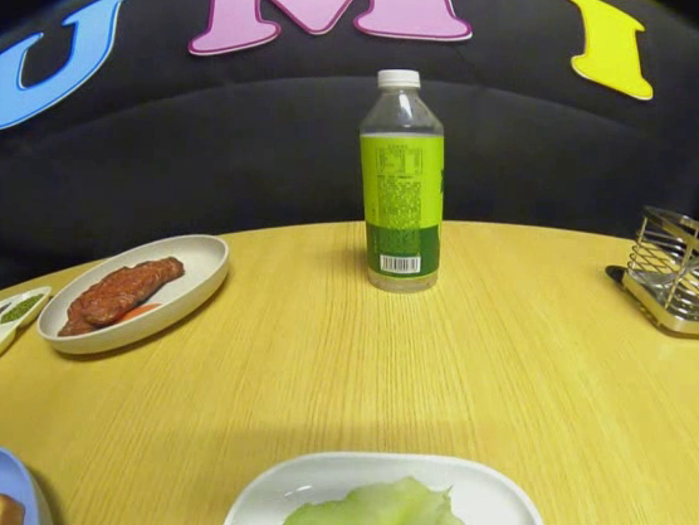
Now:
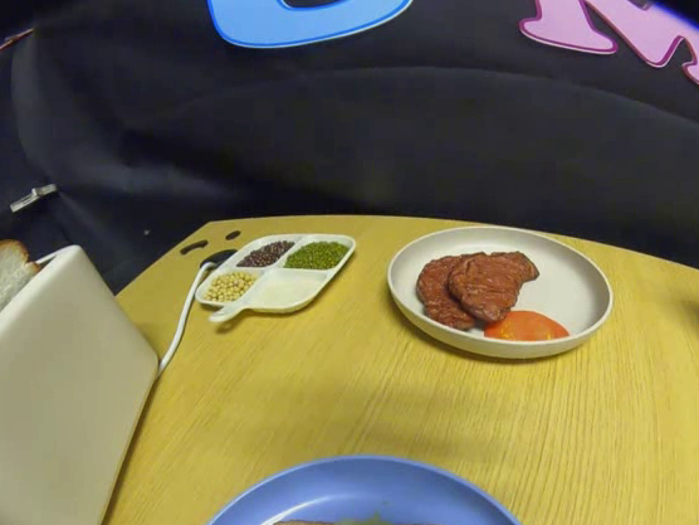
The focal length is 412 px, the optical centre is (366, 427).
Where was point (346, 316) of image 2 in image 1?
[21, 353]
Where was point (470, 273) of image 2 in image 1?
[101, 288]
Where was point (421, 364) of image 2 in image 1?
[54, 376]
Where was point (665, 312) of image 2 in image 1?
[315, 265]
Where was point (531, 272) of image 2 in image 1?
[173, 271]
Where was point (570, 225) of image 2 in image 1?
[254, 221]
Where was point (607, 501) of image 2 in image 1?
[160, 454]
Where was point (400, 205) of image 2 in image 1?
[109, 246]
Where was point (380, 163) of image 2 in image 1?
[86, 212]
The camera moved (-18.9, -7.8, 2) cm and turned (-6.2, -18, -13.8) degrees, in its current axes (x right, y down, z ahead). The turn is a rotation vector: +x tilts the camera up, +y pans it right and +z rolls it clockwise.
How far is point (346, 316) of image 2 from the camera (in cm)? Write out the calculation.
In image 1: (21, 353)
Lens distortion: too large to triangulate
Depth by eye: about 35.4 cm
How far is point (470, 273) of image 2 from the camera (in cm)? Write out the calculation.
In image 1: (101, 288)
Lens distortion: too large to triangulate
Depth by eye: about 32.2 cm
